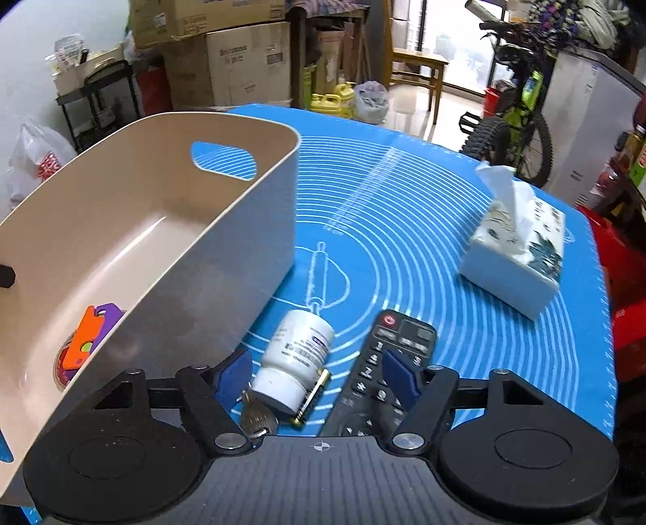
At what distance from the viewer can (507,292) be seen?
0.230 meters

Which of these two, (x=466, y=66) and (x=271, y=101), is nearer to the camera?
(x=271, y=101)

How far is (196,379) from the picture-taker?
0.274 feet

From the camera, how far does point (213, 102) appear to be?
0.773 meters

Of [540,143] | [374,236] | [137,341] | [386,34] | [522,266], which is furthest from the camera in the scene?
[386,34]

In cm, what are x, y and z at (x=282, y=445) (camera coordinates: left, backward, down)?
(0.8, -5.7, 3.4)

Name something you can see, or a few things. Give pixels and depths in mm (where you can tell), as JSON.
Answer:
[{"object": "black remote", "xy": [384, 372]}, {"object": "bin", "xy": [210, 267], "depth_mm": 134}, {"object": "tissue box", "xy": [517, 250], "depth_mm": 211}, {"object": "white pill bottle", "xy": [297, 355], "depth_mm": 176}, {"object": "mat", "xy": [404, 226], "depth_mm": 302}, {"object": "battery", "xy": [313, 400], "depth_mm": 184}]

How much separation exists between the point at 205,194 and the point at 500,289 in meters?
0.291

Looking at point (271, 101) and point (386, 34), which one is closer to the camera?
point (271, 101)

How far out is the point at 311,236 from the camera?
29.0 cm

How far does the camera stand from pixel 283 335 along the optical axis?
18.5 cm

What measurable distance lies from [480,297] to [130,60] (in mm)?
1160

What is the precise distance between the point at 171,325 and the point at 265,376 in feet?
0.231

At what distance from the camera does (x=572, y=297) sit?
247mm

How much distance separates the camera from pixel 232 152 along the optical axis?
40.1cm

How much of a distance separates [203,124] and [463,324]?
0.919ft

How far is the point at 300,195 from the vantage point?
33.2 cm

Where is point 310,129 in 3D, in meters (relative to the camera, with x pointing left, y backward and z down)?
(0.018, -0.447, -0.253)
